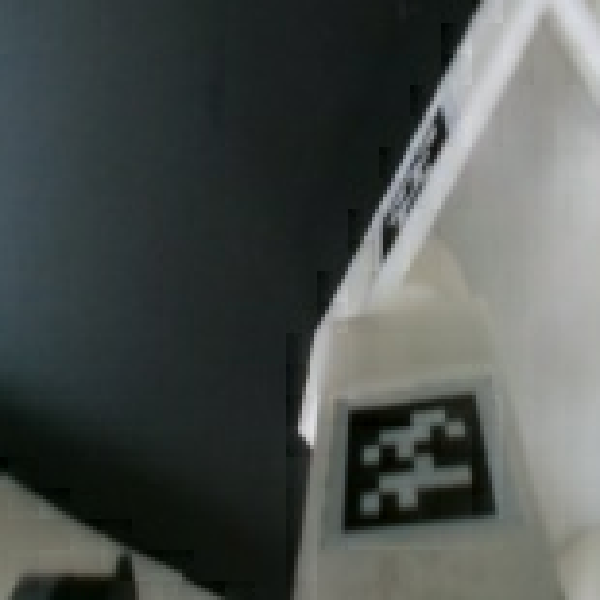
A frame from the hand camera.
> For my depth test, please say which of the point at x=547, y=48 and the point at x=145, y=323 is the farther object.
the point at x=145, y=323
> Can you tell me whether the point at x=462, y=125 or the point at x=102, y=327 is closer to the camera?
the point at x=462, y=125
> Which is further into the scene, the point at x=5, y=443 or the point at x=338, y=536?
the point at x=5, y=443
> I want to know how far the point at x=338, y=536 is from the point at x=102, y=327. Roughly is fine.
4 inches
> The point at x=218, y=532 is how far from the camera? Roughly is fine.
7 inches
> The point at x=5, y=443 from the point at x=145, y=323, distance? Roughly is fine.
2 inches
